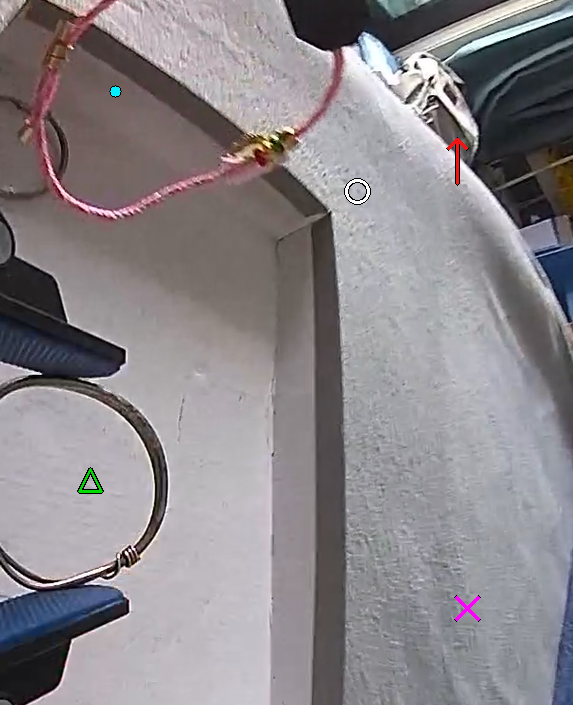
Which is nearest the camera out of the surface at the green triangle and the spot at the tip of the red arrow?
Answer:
the surface at the green triangle
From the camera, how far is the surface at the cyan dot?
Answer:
approximately 23.0 cm
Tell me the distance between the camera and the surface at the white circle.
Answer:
approximately 43.2 cm
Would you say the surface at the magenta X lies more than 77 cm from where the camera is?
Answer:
no
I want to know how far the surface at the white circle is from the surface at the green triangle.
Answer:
approximately 31.9 cm
